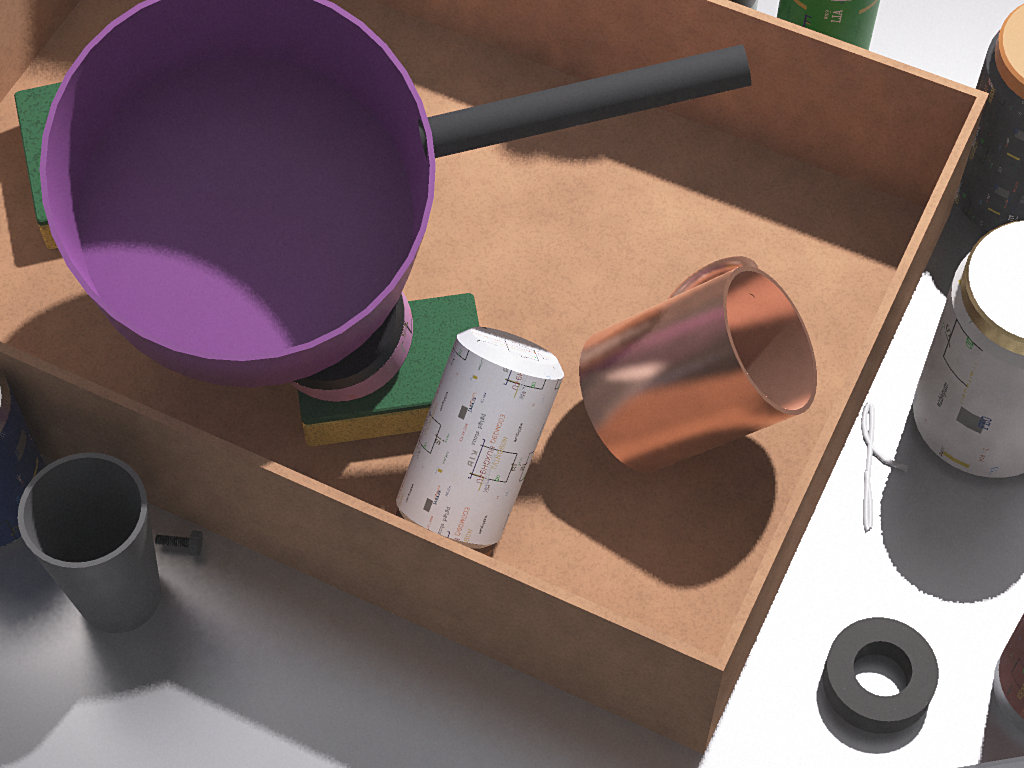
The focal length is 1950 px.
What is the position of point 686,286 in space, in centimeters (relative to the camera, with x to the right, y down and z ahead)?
(10.3, -5.8, 115.2)

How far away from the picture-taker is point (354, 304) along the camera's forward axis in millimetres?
1101

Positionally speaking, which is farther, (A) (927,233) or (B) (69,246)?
(A) (927,233)

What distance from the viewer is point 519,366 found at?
104.3 centimetres

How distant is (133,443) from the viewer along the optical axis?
1.075 m

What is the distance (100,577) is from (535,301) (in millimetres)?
334

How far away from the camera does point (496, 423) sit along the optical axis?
41.26 inches

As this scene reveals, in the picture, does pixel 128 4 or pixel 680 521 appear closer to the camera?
pixel 680 521

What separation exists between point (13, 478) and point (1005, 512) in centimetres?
56.7

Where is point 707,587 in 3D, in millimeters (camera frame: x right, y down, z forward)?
(111, 116, 1109)

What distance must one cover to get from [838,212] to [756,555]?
0.819 feet

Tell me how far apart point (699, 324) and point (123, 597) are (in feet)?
1.131

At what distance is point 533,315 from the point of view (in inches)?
47.34

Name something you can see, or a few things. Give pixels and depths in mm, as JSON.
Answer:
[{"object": "jar", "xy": [479, 437], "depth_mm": 1050}, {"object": "cup", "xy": [90, 527], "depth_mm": 1086}]

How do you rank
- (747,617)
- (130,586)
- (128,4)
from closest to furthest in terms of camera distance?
1. (747,617)
2. (130,586)
3. (128,4)

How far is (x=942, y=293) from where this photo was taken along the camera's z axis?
47.73 inches

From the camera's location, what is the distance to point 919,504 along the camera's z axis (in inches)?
44.82

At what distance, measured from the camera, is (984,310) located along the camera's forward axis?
1031 millimetres
